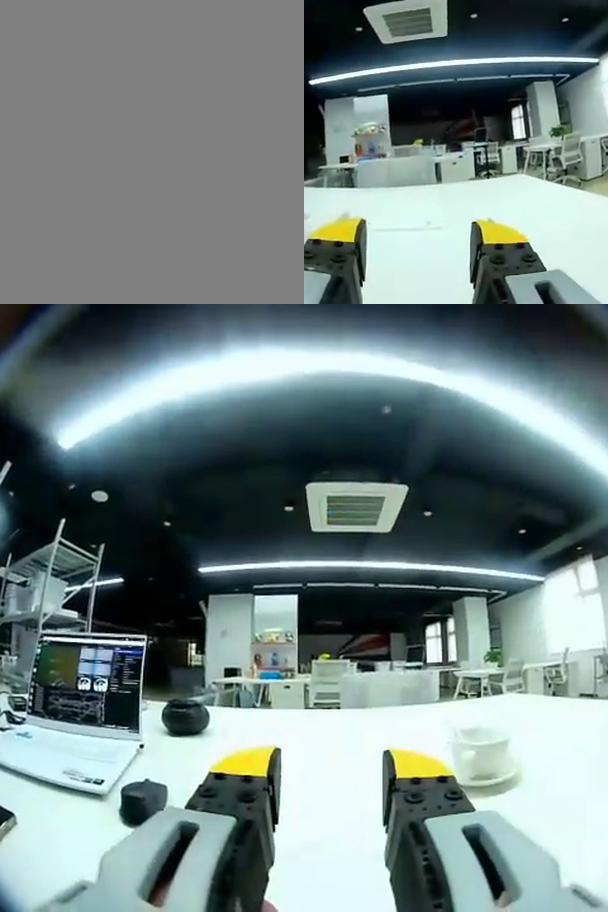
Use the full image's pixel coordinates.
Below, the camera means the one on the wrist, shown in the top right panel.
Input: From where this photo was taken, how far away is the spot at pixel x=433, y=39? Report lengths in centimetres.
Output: 298.5 centimetres.
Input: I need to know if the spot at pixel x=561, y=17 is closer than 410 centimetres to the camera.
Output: Yes.
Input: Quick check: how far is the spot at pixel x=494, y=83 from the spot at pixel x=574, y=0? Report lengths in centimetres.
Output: 335.6 centimetres.
